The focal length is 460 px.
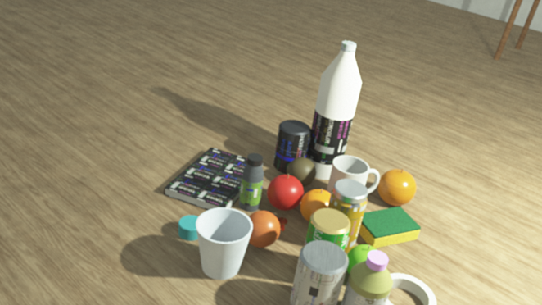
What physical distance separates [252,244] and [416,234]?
33.4 centimetres

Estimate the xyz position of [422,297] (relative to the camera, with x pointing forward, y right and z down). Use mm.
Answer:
(761, 259, 247)

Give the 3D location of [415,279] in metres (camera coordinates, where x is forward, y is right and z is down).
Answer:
(0.774, 0.251, 0.221)

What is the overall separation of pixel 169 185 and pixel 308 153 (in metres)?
0.328

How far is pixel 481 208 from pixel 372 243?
1.148 ft

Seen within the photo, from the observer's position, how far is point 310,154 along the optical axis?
1059 millimetres

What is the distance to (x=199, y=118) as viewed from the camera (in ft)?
4.129

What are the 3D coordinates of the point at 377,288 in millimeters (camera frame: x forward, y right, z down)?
(646, 154, 195)

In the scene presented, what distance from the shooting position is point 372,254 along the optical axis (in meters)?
0.657

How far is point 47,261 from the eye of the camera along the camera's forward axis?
0.750 meters

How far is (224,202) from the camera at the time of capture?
913 millimetres

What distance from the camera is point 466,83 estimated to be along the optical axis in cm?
184.4

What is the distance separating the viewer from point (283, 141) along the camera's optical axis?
1.029 metres

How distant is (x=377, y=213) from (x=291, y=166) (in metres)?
0.209

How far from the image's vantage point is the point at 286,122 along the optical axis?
3.449 feet

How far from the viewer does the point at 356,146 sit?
4.050 ft

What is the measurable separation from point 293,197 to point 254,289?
221 mm
